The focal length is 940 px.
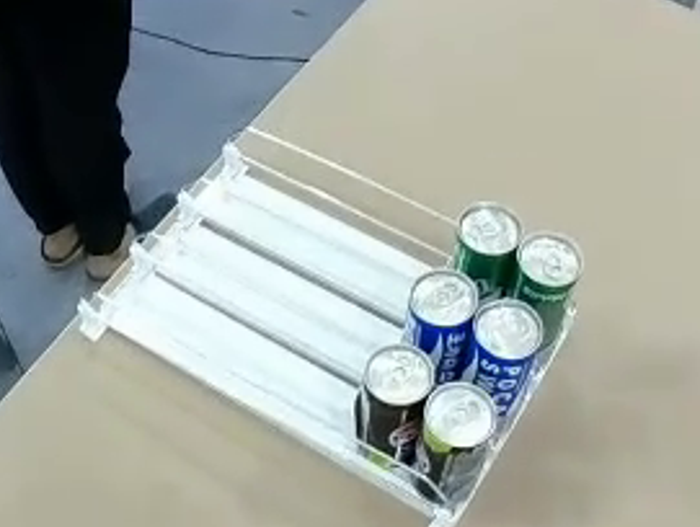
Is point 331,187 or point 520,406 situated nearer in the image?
point 520,406

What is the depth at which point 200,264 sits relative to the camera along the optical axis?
871 millimetres

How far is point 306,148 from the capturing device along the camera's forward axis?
96.3 centimetres

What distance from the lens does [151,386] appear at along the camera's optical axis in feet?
2.619

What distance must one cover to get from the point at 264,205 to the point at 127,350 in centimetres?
20.2

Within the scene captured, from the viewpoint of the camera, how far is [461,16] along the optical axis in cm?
108.9

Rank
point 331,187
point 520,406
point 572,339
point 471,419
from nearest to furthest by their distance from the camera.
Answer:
point 471,419 → point 520,406 → point 572,339 → point 331,187

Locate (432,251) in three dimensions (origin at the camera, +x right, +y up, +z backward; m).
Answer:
(0.079, 0.012, -0.886)

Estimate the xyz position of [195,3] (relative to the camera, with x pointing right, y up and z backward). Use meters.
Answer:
(-0.410, 0.714, -2.447)

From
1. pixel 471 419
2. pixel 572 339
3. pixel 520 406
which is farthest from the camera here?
pixel 572 339

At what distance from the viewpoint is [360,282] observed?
0.861 m

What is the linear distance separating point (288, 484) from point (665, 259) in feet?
1.422

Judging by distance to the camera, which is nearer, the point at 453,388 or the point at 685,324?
the point at 453,388

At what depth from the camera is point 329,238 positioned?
88.9cm

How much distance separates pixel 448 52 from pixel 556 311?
0.430 meters

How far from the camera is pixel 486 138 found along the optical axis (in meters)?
0.976

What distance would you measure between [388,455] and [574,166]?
1.328 feet

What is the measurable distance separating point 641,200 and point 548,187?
3.92 inches

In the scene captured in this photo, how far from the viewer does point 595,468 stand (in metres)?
0.763

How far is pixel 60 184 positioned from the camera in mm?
1664

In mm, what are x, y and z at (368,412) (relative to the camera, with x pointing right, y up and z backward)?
(14, -110, -684)

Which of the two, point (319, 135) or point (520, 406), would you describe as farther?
point (319, 135)

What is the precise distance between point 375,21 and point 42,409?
59.7 cm
